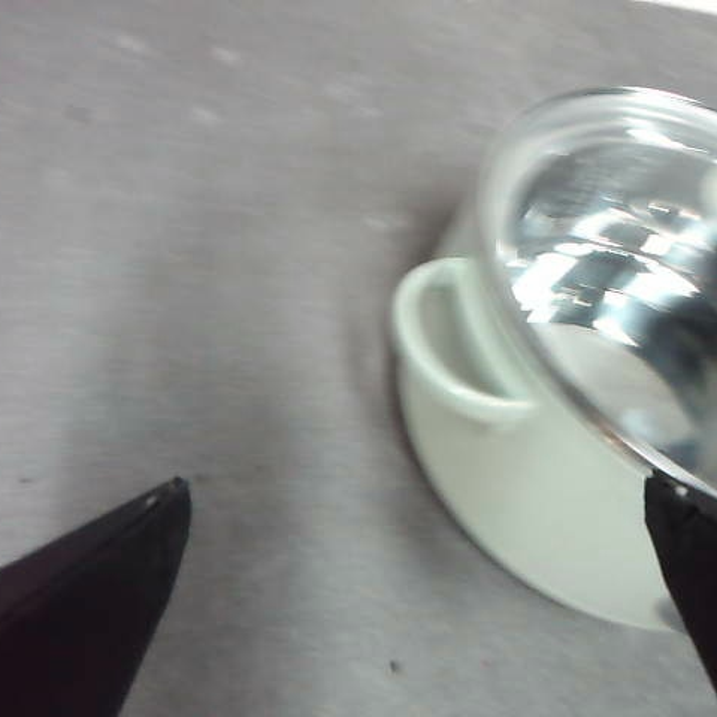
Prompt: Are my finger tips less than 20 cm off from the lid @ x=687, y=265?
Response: no

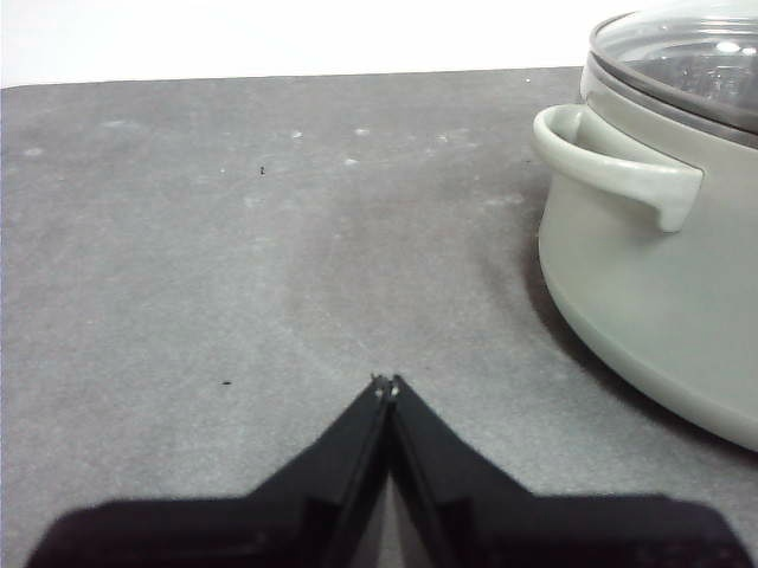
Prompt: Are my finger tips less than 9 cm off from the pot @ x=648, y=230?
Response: no

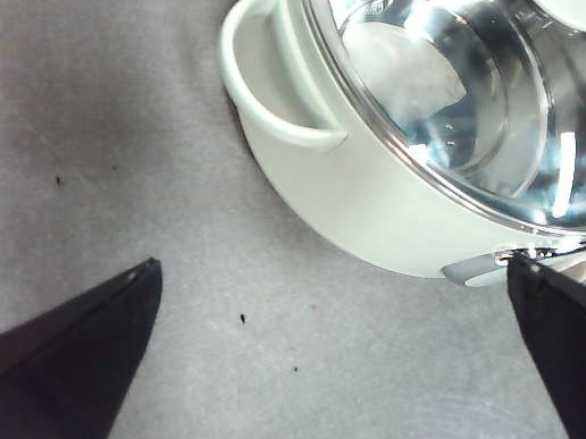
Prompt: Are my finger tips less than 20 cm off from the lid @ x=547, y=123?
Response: no

